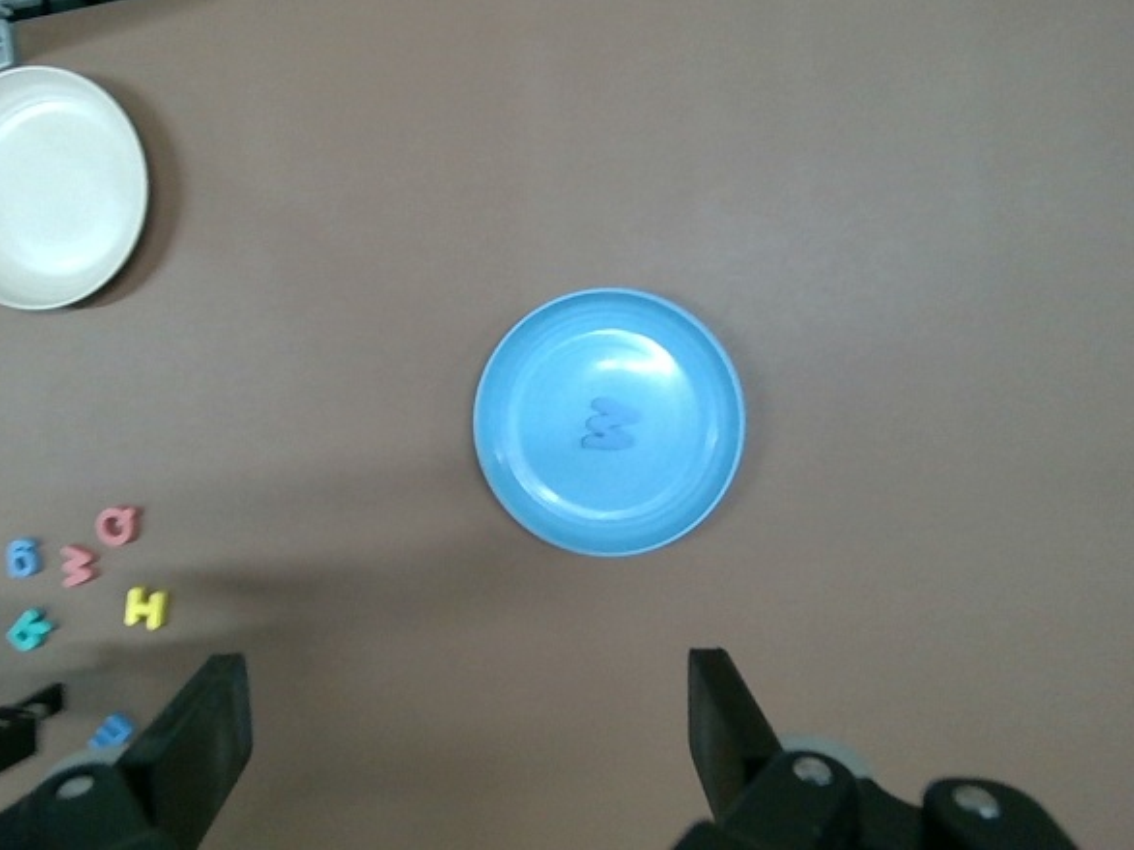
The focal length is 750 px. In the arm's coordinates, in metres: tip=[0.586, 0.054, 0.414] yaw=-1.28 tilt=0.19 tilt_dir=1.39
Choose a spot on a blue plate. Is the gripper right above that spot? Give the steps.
Blue plate: at (671, 483)
Going straight down, the gripper lands at: (591, 450)
Offset right in the picture ≈ 0.059 m
Offset up in the picture ≈ -0.025 m
Picture right, in the arm's axes = (cos(yaw), sin(yaw)) = (cos(-1.28), sin(-1.28)) = (0.287, -0.958)
Picture up, in the arm's axes = (-sin(yaw), cos(yaw)) = (0.958, 0.287)
Move = offset right × picture right + offset up × picture up = 0.059 × (0.287, -0.958) + (-0.025) × (0.958, 0.287) = (-0.007, -0.064) m
Target = tip + move = (0.586, 0.054) + (-0.007, -0.064) = (0.579, -0.010) m
Distance to move = √((-0.007)² + (-0.064)²) = 0.064 m
Lined up (within 0.02 m)? 0.064 ≥ 0.02, so no
